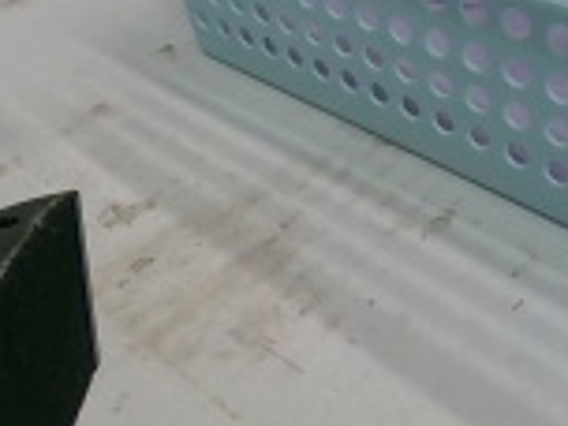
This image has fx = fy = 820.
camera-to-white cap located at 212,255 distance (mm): can't see any white cap
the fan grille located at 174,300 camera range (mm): not in this picture
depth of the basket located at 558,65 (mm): 228
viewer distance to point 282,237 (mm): 283
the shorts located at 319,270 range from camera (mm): no shorts in this image
